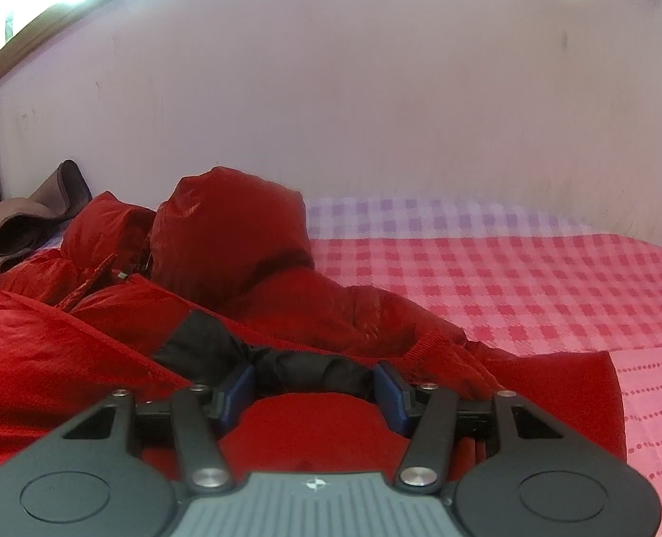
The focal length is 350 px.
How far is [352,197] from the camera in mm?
382

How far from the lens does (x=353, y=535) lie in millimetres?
41

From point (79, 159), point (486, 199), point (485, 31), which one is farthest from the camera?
point (79, 159)

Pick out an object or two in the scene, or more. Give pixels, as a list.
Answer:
- jacket [234, 238]

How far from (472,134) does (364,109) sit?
111 millimetres

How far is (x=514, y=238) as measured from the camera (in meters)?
0.308

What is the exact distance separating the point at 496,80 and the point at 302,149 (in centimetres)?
21.7

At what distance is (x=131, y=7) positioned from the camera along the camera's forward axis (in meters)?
0.325

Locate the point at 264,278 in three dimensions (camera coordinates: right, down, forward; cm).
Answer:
(-3.8, 0.6, 20.5)

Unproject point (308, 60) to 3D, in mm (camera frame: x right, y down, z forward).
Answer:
(-21, -216, 325)

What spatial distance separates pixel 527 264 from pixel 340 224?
18.3 cm

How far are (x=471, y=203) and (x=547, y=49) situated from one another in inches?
7.43

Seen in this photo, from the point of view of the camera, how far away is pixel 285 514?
45 mm

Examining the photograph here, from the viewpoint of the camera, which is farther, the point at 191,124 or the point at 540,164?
the point at 191,124

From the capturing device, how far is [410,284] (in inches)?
10.62

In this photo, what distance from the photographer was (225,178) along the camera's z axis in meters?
0.211

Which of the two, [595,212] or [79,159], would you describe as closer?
[595,212]

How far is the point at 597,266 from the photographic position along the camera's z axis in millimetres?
248
